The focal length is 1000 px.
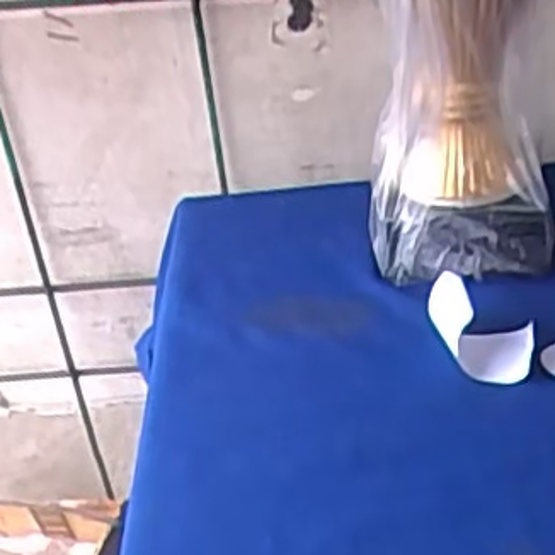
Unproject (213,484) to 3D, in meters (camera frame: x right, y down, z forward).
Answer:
(-0.044, 0.141, 0.685)

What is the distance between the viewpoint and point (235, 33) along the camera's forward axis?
1.047 meters

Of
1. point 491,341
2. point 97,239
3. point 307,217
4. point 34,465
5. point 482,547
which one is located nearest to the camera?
point 482,547

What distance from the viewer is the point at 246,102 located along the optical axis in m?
1.089

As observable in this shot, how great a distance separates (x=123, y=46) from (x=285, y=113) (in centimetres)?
17.3

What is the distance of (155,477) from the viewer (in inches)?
27.46

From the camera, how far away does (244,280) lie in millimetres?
915

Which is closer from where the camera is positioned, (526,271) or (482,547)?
(482,547)

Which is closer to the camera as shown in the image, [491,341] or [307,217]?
[491,341]

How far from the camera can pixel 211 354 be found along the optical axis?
2.666 feet

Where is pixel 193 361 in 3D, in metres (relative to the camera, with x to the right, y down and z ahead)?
(-0.066, 0.067, 0.807)

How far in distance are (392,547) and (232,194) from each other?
53.5 centimetres

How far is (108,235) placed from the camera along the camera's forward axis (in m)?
1.188

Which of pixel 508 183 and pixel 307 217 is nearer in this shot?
pixel 508 183

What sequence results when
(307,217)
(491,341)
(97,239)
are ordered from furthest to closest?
(97,239), (307,217), (491,341)

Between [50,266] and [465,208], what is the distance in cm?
55.5

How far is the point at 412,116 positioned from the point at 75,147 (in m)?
0.449

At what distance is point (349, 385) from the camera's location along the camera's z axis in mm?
768

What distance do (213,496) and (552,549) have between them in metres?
0.228

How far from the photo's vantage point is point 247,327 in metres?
0.846

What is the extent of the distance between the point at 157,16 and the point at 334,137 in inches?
8.15

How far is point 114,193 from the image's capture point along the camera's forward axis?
1.156 metres

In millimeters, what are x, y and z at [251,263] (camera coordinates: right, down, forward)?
(-23, -12, 947)
